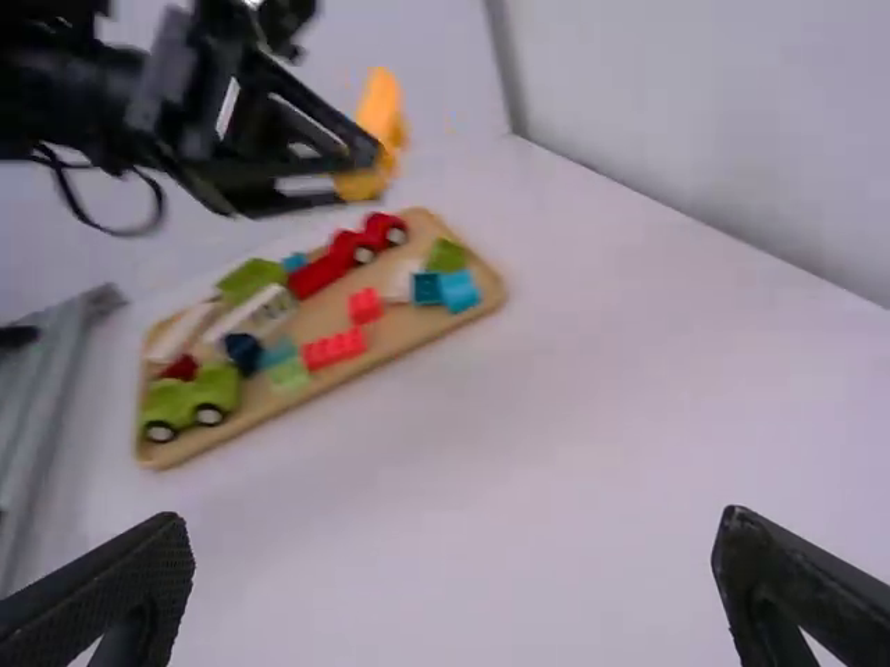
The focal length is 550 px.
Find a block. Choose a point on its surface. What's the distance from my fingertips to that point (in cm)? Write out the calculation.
Where the fingertips would meet: pixel (450, 539), depth ~ 9.5 cm
Block: pixel (366, 306), depth ~ 54.9 cm
Forward = object depth - fingertip depth = 54.9 - 9.5 = 45.4 cm
Right of the fingertips ~ -8.1 cm
Down from the fingertips ~ -6.8 cm
Total distance = sqrt(forward**2 + right**2 + down**2) = sqrt(45.4**2 + (-8.1)**2 + (-6.8)**2) = 46.6 cm
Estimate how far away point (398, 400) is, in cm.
46.2
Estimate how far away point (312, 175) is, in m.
0.277
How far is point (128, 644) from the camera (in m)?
0.081
